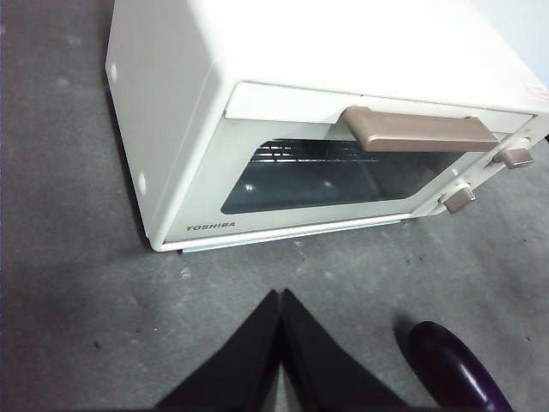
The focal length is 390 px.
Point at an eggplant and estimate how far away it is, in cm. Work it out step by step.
Location: (458, 381)
Opposite edges: (430, 393), (476, 359)
Apparent size = √((476 - 430)² + (393 - 359)²) = 57 px
Actual size ≈ 5.3 cm
Distance from the camera = focal length × actual size / apparent size = 390 × 5.3 / 57 = 36.3 cm
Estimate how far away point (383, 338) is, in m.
0.386
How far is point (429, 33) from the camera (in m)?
0.312
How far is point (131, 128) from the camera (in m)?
0.316
